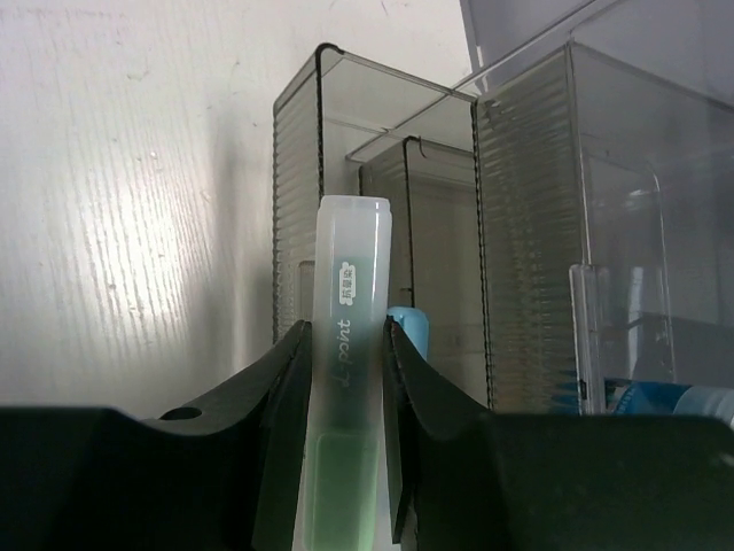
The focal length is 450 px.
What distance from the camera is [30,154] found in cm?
20.5

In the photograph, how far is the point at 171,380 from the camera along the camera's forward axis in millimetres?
229

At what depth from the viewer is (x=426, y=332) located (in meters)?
0.225

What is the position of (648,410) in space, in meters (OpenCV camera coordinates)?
(0.120, 0.055, 0.190)

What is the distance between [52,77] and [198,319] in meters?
0.136

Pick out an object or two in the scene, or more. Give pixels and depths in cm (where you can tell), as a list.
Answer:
- short green marker (345, 380): 13.7 cm
- light-blue marker (412, 331)

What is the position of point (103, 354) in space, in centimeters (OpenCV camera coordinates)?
(-12.7, 3.4, 21.4)

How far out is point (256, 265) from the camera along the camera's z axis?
0.849 ft

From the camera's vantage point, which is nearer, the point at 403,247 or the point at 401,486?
the point at 401,486

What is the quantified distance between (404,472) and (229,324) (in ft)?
0.640

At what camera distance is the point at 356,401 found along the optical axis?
137 millimetres

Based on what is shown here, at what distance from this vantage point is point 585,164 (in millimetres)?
166

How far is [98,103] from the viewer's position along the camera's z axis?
0.222m

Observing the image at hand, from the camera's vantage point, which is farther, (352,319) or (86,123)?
(86,123)

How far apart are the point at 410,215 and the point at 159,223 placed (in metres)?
0.159

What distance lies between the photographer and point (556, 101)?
0.567 ft

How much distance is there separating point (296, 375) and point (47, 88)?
207 mm

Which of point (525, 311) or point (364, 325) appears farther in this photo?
point (525, 311)
